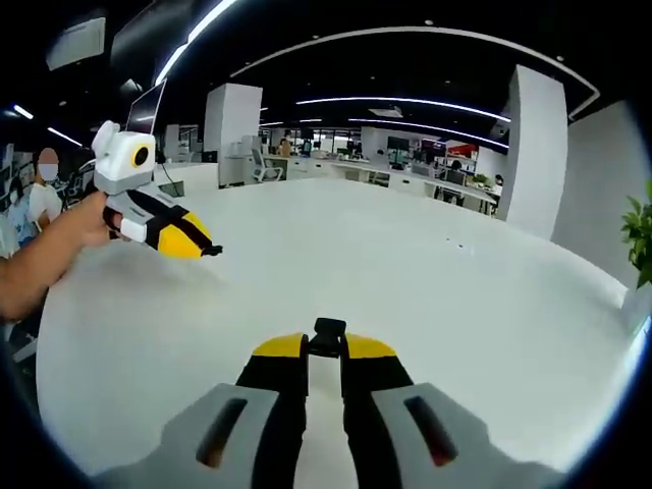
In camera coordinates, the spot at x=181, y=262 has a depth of 0.236 meters.
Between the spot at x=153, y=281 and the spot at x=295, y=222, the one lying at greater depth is the spot at x=295, y=222.
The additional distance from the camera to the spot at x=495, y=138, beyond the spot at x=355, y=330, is 3.551 meters.
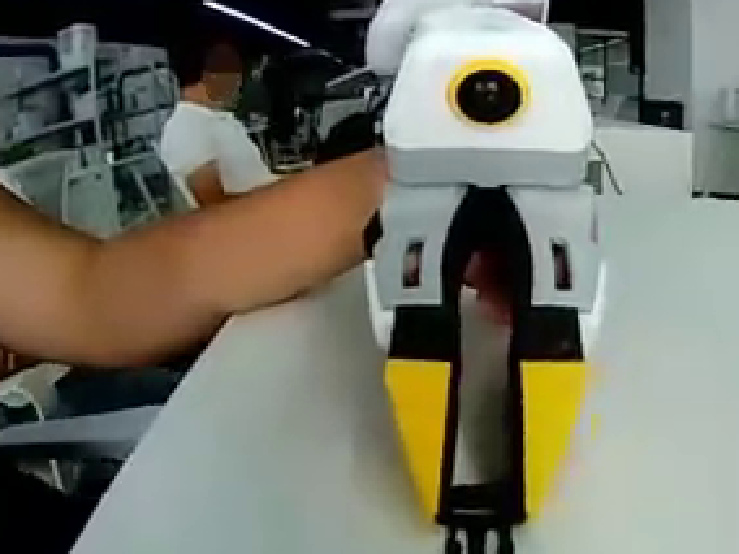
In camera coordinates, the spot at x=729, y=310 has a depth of 0.271 meters.
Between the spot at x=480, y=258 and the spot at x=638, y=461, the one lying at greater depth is the spot at x=480, y=258.
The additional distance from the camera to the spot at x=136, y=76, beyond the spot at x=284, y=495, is 5.394 meters.
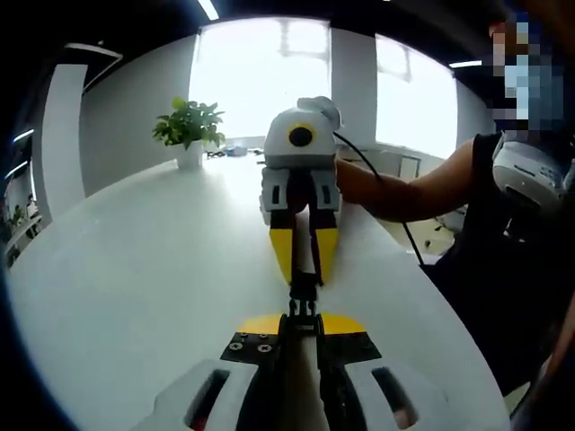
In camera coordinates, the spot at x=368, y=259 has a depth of 0.196 meters.
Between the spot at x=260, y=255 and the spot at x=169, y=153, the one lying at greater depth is the spot at x=169, y=153.
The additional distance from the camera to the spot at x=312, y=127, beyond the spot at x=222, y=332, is 0.065 meters.
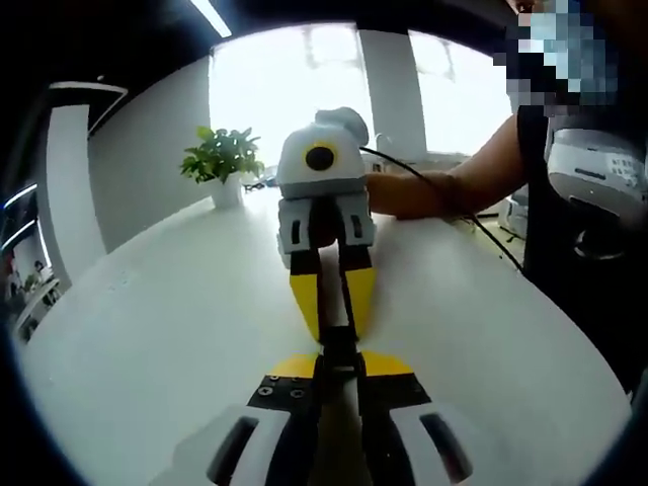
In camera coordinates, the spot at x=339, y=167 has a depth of 0.172 meters.
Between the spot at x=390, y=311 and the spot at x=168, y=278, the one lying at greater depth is the spot at x=168, y=278.
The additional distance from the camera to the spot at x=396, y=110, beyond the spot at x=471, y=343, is 1.773 meters.
